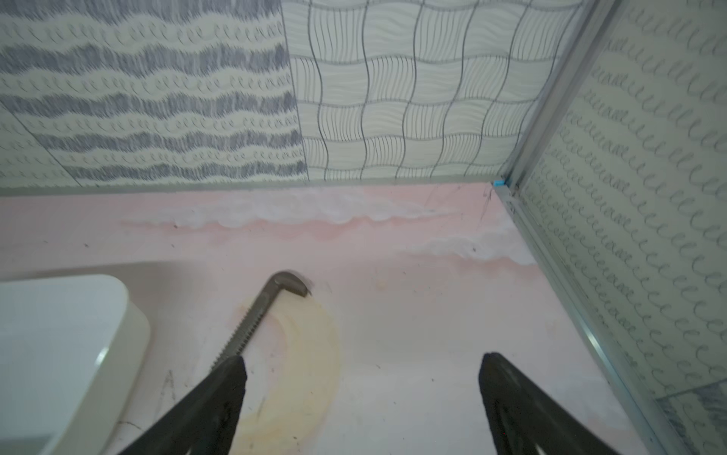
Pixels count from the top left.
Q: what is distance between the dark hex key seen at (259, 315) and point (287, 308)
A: The distance is about 3.2cm.
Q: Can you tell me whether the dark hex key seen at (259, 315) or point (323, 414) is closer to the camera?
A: Point (323, 414), I think.
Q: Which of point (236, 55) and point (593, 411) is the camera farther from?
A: I think point (236, 55).
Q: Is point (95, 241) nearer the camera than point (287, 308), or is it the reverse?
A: Point (287, 308), by the look of it.
